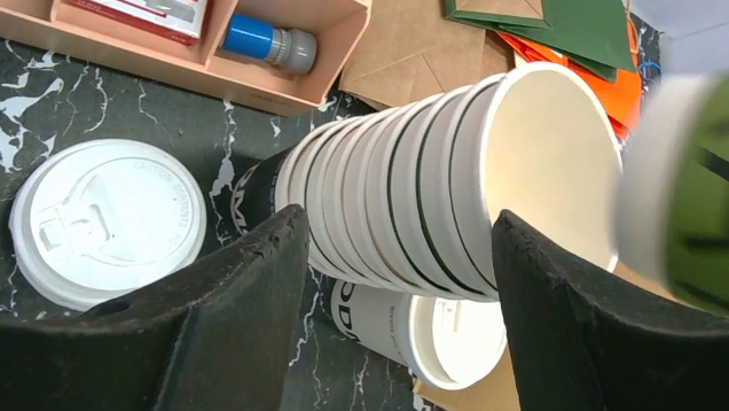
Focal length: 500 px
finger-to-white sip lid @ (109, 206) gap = 179 millimetres
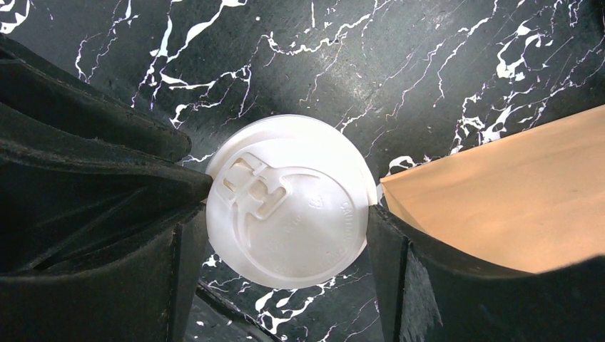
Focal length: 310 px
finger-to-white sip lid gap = 14 millimetres
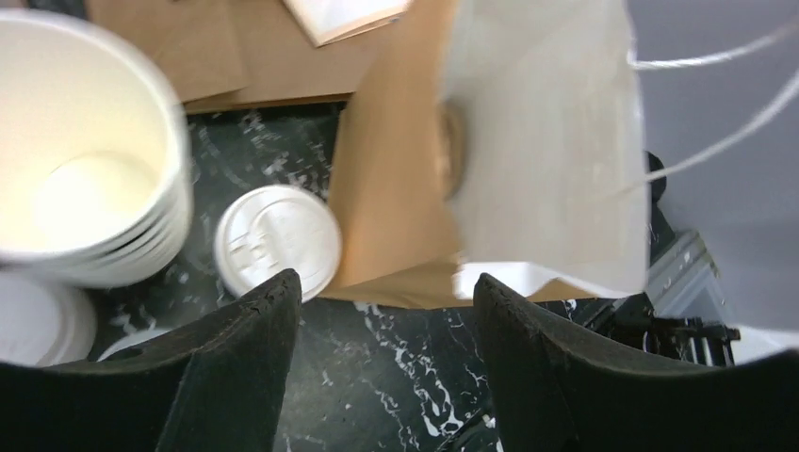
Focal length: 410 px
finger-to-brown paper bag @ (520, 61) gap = 253 millimetres
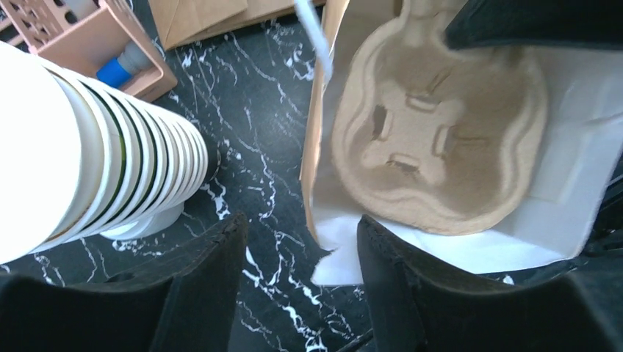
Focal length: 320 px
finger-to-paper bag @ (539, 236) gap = 133 millimetres
